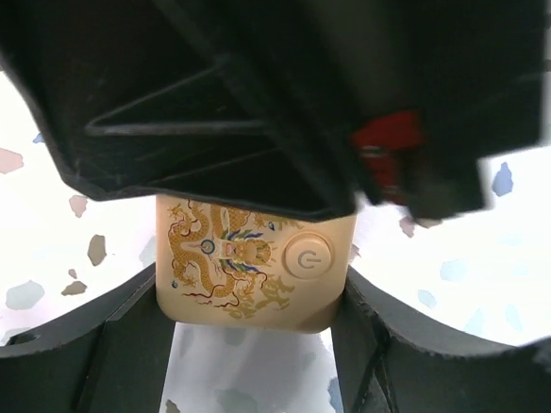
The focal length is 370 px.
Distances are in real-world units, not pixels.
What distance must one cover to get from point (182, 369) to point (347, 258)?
0.096 metres

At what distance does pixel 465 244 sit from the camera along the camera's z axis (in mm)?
183

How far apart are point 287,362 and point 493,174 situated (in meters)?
0.143

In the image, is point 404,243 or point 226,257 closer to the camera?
point 226,257

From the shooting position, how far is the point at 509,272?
183 millimetres

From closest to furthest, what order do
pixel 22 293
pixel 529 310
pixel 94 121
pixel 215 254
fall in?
1. pixel 94 121
2. pixel 215 254
3. pixel 22 293
4. pixel 529 310

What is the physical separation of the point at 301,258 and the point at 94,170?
0.059m

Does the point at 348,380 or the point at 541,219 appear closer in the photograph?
the point at 348,380

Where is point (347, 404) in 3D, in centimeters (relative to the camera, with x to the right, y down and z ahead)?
(2.1, 5.9, 10.9)

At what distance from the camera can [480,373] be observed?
45 mm

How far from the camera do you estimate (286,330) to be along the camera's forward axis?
11.0 centimetres

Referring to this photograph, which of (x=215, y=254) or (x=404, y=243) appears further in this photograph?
(x=404, y=243)

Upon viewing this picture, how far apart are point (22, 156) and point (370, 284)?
0.166 metres

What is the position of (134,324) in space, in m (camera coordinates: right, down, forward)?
(-0.038, 0.032, 0.098)

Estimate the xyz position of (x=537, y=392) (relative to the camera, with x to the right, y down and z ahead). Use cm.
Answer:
(2.6, 1.8, 3.6)

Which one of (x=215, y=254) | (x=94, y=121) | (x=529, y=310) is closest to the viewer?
(x=94, y=121)

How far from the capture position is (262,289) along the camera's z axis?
10.7 cm

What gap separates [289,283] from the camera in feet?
0.352

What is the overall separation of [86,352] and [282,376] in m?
0.109

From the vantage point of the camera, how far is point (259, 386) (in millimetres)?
161

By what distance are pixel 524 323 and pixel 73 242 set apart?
0.710ft

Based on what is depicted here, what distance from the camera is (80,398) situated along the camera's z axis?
0.071 m

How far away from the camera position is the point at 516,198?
0.191 m
